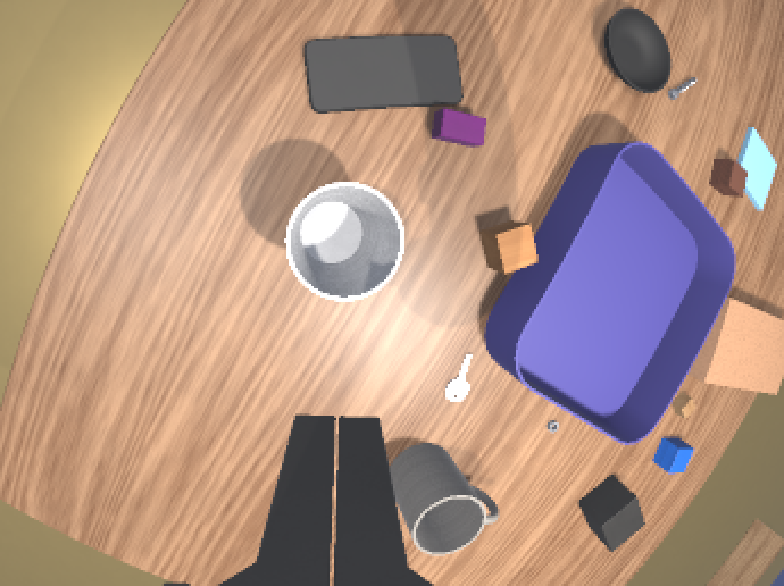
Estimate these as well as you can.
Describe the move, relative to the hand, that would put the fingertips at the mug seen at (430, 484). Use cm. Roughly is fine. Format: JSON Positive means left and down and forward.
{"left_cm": -9, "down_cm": 23, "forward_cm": 25}
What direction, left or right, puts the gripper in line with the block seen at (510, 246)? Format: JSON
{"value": "right"}
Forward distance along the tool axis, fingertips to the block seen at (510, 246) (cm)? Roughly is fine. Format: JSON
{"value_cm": 32}
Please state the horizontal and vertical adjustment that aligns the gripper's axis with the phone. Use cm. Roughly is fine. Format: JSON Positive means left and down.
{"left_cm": -3, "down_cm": -14}
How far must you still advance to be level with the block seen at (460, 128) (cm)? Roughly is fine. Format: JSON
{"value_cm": 33}
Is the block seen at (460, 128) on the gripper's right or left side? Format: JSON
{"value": "right"}
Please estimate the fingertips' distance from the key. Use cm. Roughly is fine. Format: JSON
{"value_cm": 39}
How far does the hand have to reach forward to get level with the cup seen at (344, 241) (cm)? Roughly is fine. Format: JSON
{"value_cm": 33}
